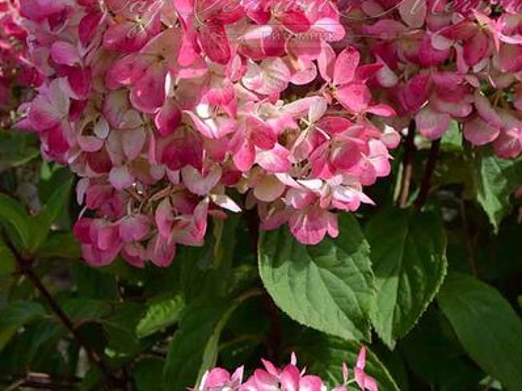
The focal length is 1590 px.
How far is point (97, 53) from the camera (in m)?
0.747
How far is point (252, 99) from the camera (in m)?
0.744
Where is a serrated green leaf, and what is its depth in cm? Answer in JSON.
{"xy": [404, 268], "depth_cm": 85.7}
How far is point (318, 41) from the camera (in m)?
0.762
